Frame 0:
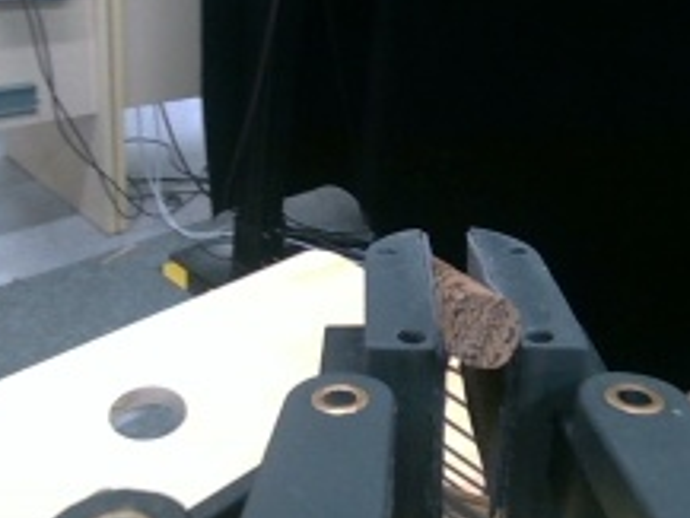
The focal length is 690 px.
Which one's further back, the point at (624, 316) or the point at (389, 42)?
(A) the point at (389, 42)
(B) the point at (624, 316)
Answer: (A) the point at (389, 42)
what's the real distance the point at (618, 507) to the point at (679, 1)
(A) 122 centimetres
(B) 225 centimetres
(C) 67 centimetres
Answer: (A) 122 centimetres
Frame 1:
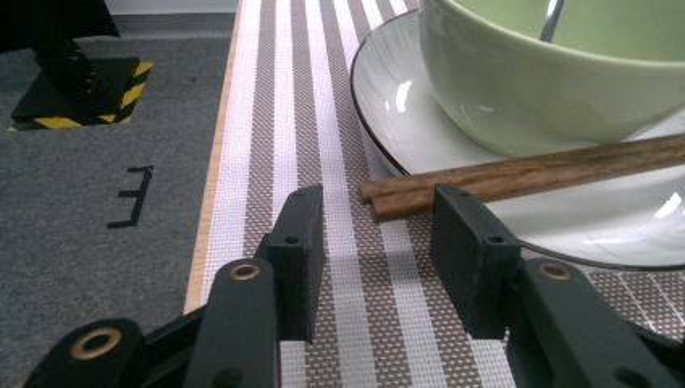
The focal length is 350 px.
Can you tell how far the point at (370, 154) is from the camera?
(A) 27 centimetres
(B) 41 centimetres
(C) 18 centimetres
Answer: (C) 18 centimetres
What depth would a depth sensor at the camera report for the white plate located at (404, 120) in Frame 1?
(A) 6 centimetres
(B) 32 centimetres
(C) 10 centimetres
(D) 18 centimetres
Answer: (D) 18 centimetres
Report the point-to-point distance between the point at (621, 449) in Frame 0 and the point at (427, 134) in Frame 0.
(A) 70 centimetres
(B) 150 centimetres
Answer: (B) 150 centimetres
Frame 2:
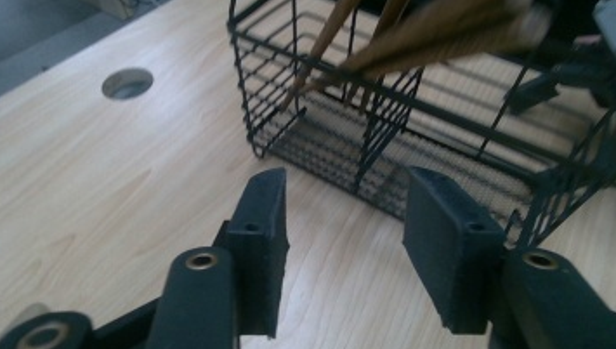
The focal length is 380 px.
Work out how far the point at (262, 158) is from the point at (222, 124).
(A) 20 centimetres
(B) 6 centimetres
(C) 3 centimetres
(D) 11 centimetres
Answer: (B) 6 centimetres
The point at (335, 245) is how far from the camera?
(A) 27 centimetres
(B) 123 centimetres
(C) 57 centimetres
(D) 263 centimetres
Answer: (A) 27 centimetres
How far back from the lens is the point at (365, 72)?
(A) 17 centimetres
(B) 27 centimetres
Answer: (A) 17 centimetres
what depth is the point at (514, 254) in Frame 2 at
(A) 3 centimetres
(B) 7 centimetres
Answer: (B) 7 centimetres
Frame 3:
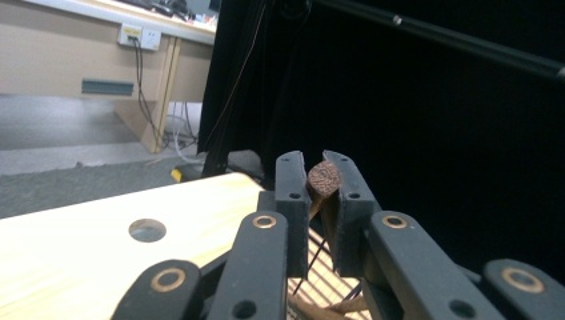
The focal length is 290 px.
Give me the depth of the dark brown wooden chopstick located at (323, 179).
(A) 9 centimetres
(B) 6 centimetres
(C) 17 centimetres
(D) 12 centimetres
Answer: (A) 9 centimetres
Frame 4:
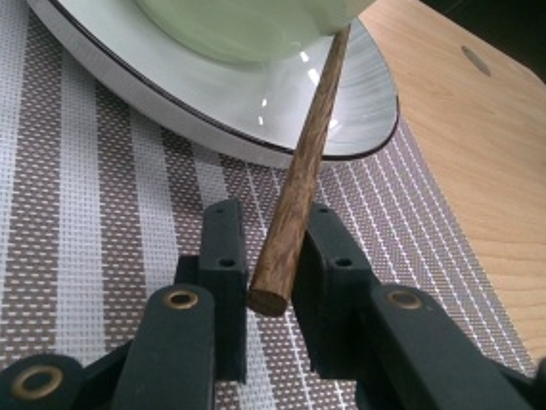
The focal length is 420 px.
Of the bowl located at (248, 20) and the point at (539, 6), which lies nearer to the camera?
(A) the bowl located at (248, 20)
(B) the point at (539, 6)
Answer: (A) the bowl located at (248, 20)
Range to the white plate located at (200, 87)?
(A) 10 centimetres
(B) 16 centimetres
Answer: (B) 16 centimetres
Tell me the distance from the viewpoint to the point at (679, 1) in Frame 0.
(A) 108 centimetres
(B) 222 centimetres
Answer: (A) 108 centimetres
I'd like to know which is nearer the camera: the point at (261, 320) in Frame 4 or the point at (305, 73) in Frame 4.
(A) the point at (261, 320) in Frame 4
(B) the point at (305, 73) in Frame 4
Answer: (A) the point at (261, 320) in Frame 4
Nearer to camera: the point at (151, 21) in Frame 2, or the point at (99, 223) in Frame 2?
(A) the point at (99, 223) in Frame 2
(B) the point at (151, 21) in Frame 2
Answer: (A) the point at (99, 223) in Frame 2
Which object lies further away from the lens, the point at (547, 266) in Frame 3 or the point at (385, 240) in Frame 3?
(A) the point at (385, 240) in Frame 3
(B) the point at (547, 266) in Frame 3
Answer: (B) the point at (547, 266) in Frame 3
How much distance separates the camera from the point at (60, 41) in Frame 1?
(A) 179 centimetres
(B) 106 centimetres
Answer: (B) 106 centimetres
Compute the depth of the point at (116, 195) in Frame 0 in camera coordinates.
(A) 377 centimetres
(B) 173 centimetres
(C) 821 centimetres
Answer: (B) 173 centimetres
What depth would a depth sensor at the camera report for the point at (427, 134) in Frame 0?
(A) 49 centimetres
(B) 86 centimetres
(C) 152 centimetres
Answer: (C) 152 centimetres
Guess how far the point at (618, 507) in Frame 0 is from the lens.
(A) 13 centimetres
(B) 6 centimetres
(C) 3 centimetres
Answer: (B) 6 centimetres
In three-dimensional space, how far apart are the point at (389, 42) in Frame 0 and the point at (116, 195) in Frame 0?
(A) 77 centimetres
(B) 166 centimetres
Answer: (A) 77 centimetres
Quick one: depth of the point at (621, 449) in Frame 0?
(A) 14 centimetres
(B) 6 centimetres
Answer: (B) 6 centimetres
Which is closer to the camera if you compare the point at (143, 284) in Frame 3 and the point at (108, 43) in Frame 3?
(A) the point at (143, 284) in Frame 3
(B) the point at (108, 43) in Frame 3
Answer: (A) the point at (143, 284) in Frame 3
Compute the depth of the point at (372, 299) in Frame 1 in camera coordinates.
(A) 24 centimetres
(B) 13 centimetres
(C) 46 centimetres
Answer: (B) 13 centimetres
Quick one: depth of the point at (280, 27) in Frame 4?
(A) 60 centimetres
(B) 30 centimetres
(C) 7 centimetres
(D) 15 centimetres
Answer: (D) 15 centimetres
